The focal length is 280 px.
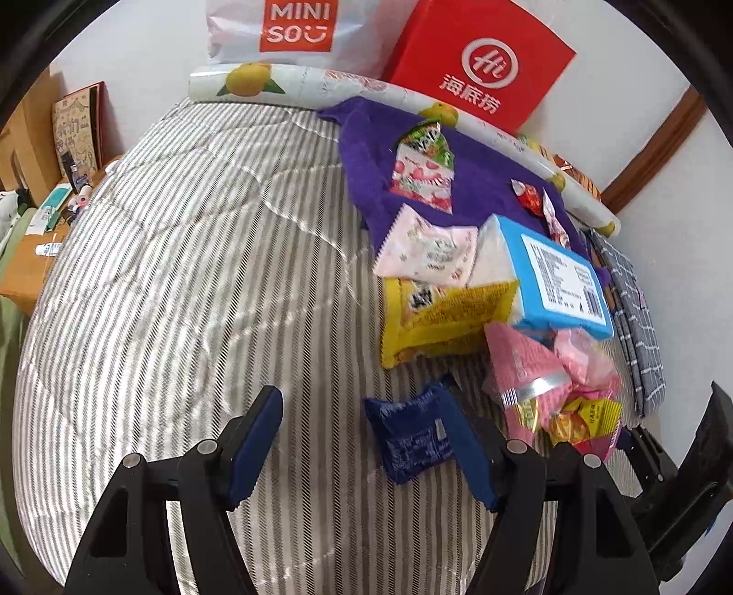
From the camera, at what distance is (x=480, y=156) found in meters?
0.328

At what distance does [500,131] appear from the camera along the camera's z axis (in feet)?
1.022

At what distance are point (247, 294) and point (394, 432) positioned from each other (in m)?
0.118

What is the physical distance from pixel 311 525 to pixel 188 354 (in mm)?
116

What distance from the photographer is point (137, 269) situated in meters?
0.144

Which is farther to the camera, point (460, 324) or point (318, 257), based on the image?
point (318, 257)

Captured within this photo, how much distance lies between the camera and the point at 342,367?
0.533 ft

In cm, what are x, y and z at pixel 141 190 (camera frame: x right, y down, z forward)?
(-19.1, -11.0, 16.8)

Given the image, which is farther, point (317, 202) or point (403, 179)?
point (403, 179)

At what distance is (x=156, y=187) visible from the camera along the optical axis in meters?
0.174

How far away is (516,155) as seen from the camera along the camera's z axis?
0.331m

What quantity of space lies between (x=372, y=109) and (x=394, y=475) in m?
0.363

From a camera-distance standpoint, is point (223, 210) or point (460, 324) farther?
point (223, 210)

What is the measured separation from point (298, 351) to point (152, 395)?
91mm

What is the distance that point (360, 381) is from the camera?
0.162 meters

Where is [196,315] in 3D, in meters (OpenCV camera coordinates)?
(-0.099, -0.002, 0.148)

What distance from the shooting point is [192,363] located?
13.5cm

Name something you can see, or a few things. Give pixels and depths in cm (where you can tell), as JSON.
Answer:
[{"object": "purple towel", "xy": [366, 151], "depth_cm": 20.7}, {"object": "green-pink packet", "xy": [425, 169], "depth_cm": 24.8}, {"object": "dark blue packet", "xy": [407, 439], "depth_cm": 13.6}, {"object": "red Haidilao bag", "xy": [481, 60]}, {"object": "pale pink packet", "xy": [430, 252], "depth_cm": 18.5}, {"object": "grey checked cloth", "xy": [637, 311]}]
